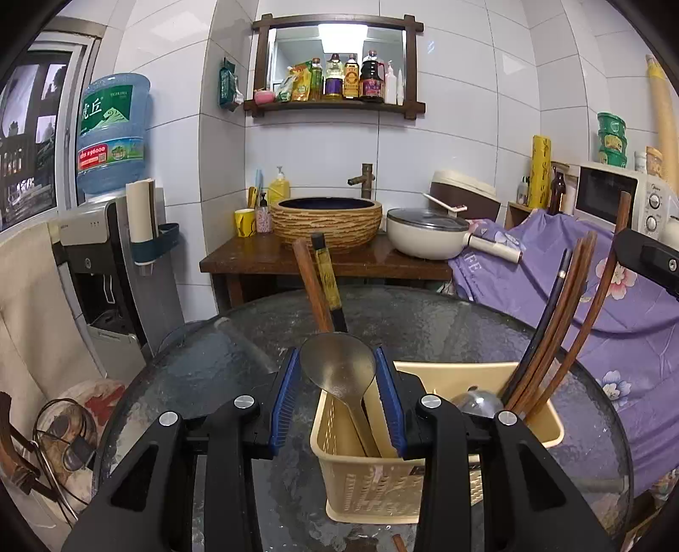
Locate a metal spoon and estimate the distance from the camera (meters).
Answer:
(337, 367), 0.118 meters

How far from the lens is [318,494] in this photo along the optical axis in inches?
7.66

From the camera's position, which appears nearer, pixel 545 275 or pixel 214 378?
pixel 214 378

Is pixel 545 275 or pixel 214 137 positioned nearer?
pixel 545 275

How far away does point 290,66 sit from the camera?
84.9 centimetres

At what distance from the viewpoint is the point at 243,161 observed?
3.360 ft

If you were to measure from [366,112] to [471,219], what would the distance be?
63.5 centimetres

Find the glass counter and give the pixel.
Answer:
(211, 364)

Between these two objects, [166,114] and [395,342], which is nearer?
[395,342]

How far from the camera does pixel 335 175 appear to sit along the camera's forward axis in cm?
106.9

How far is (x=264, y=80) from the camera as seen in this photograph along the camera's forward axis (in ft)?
2.804

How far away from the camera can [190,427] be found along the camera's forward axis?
0.215ft

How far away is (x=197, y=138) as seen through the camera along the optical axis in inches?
25.18

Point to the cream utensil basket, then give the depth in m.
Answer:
(368, 488), 0.113 m

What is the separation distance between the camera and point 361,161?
3.416 feet

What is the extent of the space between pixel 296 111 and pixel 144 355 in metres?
1.124

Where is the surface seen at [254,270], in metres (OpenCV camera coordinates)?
(-0.257, -0.047, 0.766)

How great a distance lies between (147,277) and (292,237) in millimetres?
500

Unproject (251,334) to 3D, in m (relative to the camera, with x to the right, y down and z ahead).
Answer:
(-0.154, 0.086, 0.436)

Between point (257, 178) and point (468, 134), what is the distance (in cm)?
99.0
